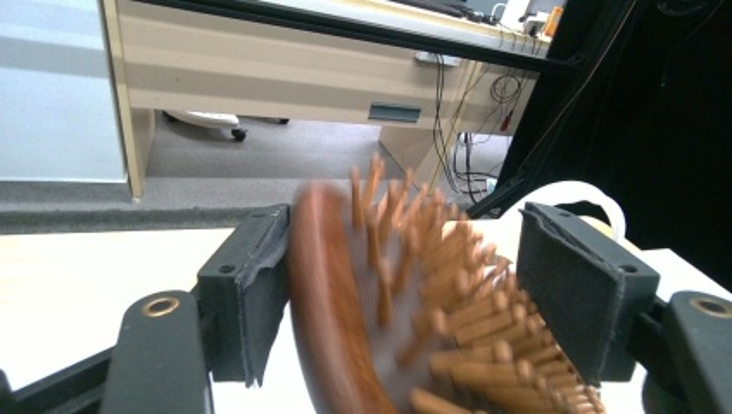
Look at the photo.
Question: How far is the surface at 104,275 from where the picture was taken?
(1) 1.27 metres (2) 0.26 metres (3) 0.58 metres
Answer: (2)

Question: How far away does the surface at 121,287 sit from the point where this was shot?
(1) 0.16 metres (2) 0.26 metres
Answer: (2)

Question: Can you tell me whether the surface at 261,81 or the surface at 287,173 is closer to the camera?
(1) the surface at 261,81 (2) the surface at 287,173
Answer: (1)

